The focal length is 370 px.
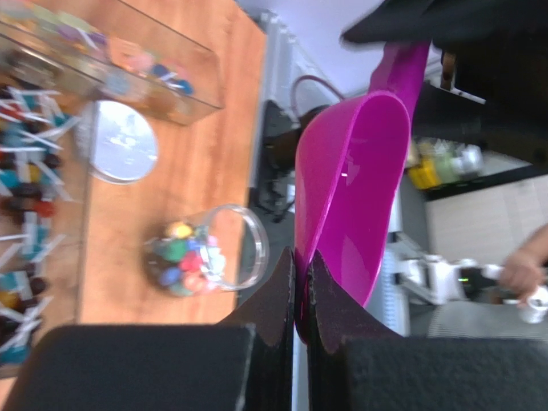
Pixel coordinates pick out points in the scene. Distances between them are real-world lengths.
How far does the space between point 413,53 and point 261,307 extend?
0.16 metres

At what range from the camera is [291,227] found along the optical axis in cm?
59.9

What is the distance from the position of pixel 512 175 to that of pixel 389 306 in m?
3.43

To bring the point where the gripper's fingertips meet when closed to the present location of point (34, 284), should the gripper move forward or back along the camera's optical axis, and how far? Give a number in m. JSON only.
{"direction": "forward", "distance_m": 0.155}

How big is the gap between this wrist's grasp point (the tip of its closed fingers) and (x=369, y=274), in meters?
0.03

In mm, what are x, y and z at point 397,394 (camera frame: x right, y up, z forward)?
(10, -16, 29)

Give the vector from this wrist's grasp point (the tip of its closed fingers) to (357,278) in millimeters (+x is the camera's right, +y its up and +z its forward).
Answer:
(25, -11, 10)

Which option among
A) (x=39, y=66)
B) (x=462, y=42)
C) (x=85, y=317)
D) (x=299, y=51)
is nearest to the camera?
(x=462, y=42)

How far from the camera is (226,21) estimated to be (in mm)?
600

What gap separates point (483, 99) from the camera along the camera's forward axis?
222 mm

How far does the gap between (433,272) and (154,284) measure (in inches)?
33.62

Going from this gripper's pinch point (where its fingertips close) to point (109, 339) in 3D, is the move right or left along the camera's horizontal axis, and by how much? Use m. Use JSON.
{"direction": "left", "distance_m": 0.026}

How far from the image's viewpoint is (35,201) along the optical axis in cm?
31.9

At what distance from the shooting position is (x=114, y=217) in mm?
381

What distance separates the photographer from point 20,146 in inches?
12.47

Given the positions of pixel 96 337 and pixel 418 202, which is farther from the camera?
pixel 418 202

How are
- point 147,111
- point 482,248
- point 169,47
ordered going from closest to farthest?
point 147,111 < point 169,47 < point 482,248

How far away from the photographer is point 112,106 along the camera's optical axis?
1.295ft

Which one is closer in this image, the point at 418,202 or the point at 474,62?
the point at 474,62

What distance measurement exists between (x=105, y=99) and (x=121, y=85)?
0.03 meters

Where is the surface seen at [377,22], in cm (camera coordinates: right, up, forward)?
(5.3, 9.3, 18.5)

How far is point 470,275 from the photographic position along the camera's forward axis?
3.478 feet

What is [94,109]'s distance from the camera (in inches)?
14.97

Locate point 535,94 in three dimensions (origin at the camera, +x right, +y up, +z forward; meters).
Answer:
(0.148, 0.063, 0.197)

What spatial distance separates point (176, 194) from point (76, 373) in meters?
0.43

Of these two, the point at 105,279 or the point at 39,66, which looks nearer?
the point at 39,66

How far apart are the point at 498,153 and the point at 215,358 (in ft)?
0.78
